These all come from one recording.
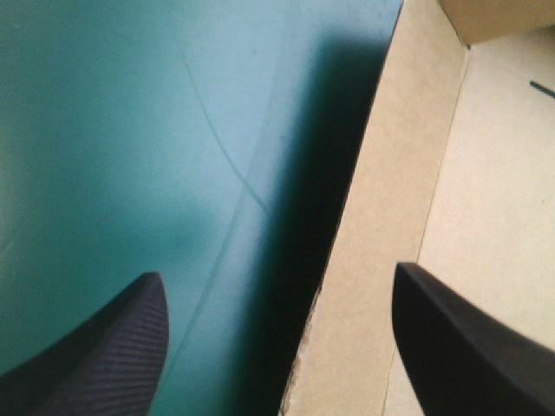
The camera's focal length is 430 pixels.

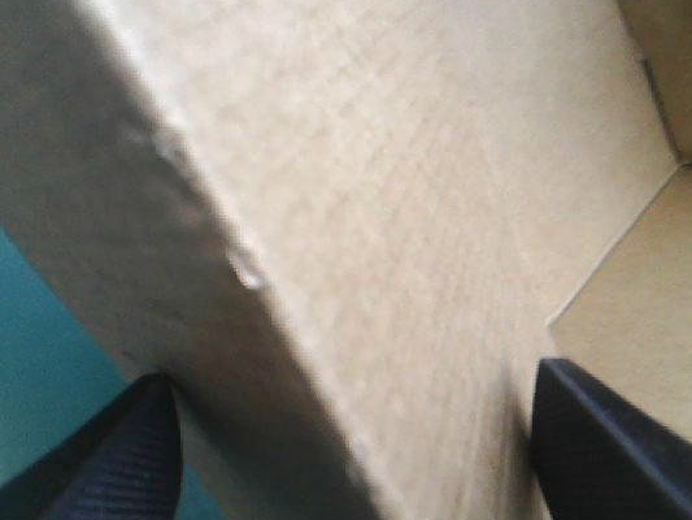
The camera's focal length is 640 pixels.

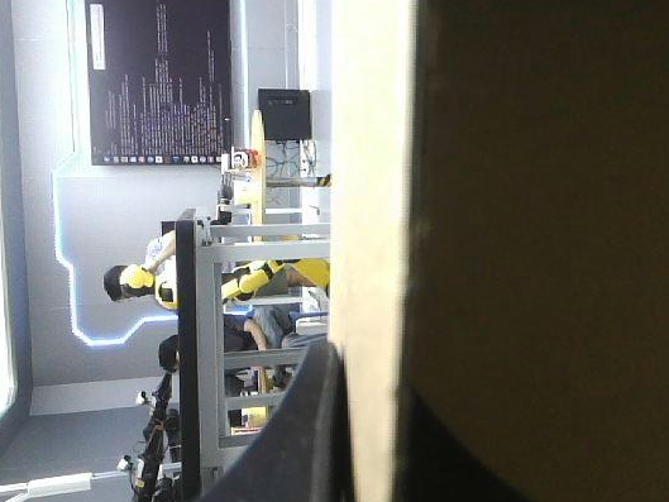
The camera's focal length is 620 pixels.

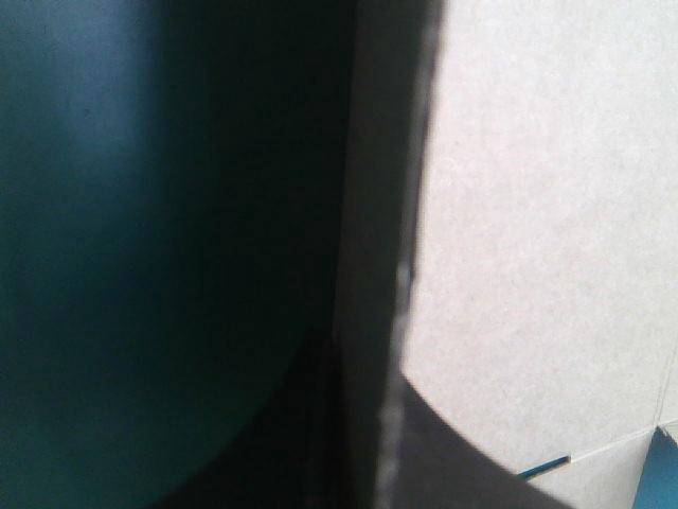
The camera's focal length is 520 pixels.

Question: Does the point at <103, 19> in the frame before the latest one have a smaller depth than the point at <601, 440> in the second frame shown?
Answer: No

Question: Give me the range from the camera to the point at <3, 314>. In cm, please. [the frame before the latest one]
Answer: Approx. 606.0 cm

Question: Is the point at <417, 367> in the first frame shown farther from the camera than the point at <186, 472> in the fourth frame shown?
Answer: No

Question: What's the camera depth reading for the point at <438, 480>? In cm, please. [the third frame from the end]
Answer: Approx. 9.4 cm

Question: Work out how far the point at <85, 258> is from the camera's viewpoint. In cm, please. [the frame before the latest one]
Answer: Approx. 672.4 cm

